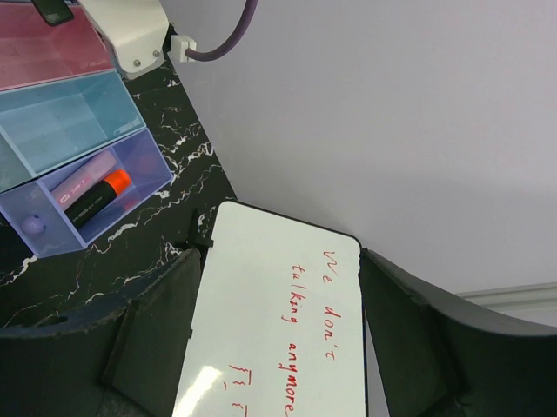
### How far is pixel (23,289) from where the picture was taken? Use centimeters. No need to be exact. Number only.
34

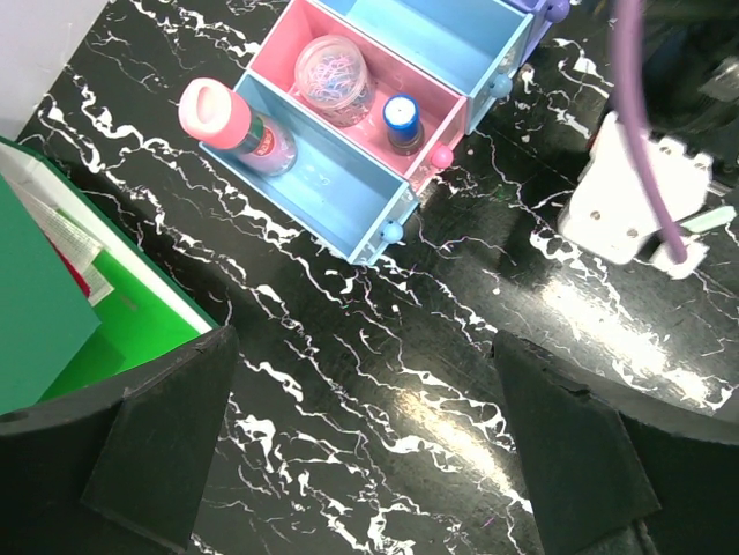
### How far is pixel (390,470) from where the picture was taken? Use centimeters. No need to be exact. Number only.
40

